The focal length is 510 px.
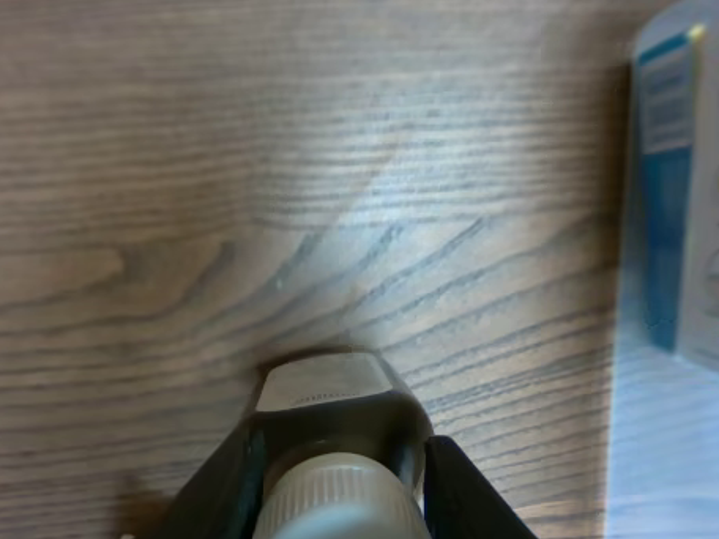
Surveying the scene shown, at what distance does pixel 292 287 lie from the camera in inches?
7.47

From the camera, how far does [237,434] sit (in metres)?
0.09

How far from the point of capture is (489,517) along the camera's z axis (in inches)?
2.50

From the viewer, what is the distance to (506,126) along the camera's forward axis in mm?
195

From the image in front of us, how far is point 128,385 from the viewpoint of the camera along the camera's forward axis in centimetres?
18.5

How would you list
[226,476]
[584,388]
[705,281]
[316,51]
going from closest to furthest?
[226,476] < [705,281] < [316,51] < [584,388]

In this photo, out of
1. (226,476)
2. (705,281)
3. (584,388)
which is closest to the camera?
(226,476)

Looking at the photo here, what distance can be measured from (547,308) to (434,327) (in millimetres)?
46

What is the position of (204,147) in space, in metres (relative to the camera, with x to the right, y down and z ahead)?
(-0.055, -0.043, 0.180)

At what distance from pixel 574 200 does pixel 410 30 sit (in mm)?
89

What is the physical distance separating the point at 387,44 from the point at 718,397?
0.20m

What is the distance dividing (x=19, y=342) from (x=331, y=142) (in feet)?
0.44

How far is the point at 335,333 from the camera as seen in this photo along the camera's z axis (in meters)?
0.19

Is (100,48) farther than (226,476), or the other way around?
(100,48)

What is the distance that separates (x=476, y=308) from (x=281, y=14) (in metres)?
0.13

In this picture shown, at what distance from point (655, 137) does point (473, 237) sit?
0.07 metres

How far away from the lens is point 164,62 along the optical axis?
0.577 feet

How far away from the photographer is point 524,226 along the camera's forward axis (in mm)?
200

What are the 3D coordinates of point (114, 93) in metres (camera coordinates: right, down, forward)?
(-0.085, -0.061, 0.175)

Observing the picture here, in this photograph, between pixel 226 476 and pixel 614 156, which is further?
pixel 614 156

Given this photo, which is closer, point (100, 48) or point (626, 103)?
point (100, 48)

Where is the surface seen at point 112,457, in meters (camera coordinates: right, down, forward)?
(-0.093, 0.071, 0.187)

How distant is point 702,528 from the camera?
0.736 feet
